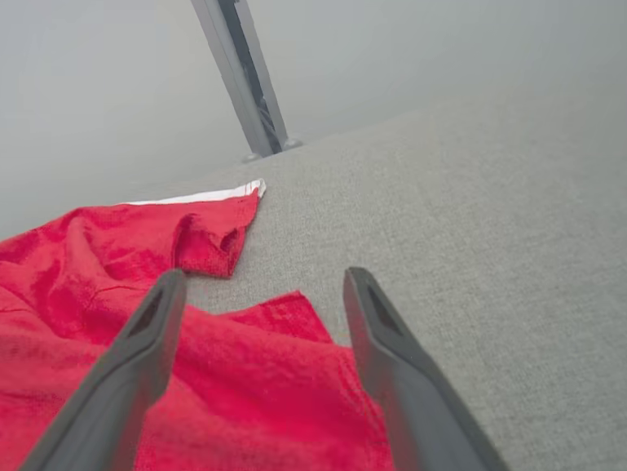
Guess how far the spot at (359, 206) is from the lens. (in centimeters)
28.9
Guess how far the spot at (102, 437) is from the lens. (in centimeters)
6.0
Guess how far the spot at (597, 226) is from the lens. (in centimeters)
22.7
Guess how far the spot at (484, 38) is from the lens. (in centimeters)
59.7
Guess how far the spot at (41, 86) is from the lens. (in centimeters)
54.9
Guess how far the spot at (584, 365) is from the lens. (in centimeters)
17.5
